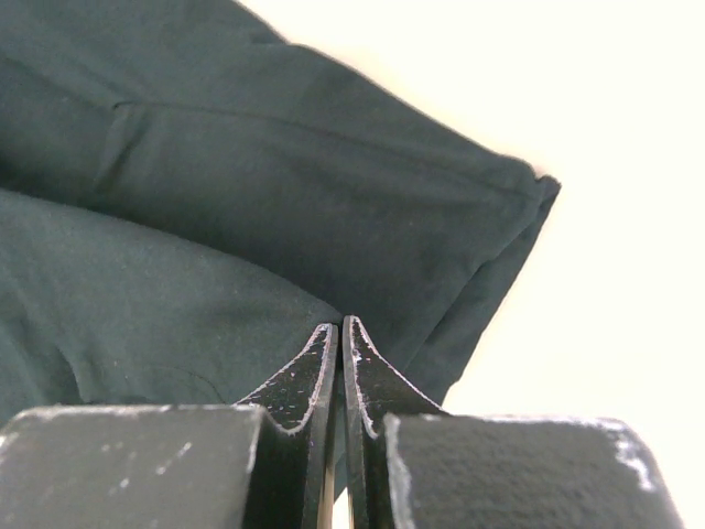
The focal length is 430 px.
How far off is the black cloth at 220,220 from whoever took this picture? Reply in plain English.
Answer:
About 25.7 centimetres from the camera.
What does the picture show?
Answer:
A gripper's two dark, worn fingers are over a piece of dark, folded fabric lying on a pale surface.
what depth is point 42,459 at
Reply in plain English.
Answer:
Around 3.1 centimetres.
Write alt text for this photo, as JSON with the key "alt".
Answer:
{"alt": "Close-up of a gripper's scuffed fingers above dark folded fabric on a pale surface"}
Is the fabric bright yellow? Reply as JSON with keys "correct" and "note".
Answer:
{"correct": false, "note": "The fabric is dark, close to black, not bright yellow."}
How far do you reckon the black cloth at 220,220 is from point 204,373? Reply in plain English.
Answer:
I get 9.1 centimetres.
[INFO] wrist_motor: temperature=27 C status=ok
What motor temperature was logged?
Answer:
27 C
